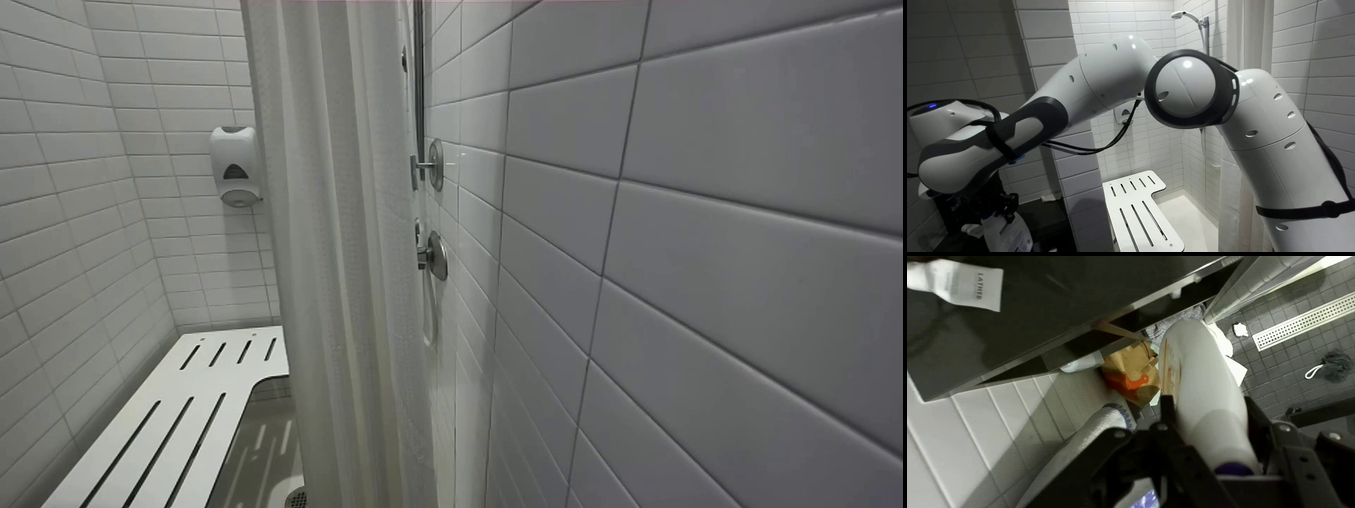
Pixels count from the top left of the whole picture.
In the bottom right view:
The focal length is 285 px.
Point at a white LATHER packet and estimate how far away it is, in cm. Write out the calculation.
Position in the image: (975, 286)
Edges: (951, 303), (957, 261)
Apparent span = sqrt((957 - 951)^2 + (303 - 261)^2) = 42 px
True span ≈ 4.7 cm
Depth = focal length * true span / apparent span = 285 * 4.7 / 42 = 31.9 cm
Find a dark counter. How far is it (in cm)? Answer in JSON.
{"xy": [1082, 291], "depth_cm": 31.9}
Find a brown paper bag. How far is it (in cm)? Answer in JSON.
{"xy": [1131, 373], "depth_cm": 98.6}
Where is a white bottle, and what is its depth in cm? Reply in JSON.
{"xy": [1208, 373], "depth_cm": 15.7}
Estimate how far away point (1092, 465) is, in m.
0.099
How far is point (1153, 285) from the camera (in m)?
0.310
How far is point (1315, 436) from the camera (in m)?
1.239
